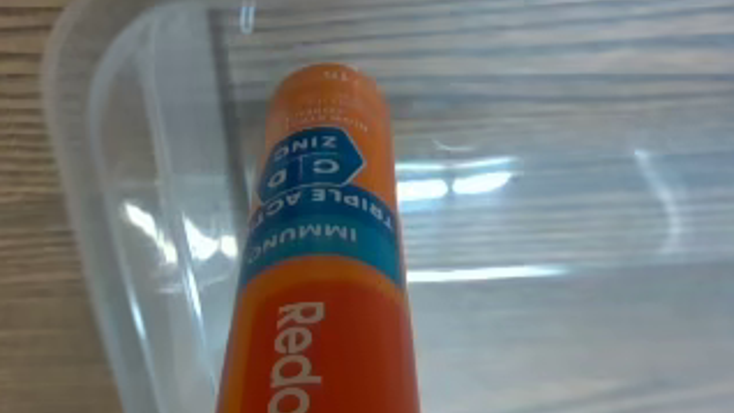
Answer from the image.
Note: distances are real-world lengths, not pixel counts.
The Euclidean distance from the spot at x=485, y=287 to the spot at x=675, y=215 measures 6.1 cm.
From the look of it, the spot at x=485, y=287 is 24.8 cm from the camera.
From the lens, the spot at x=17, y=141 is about 21.3 cm away.
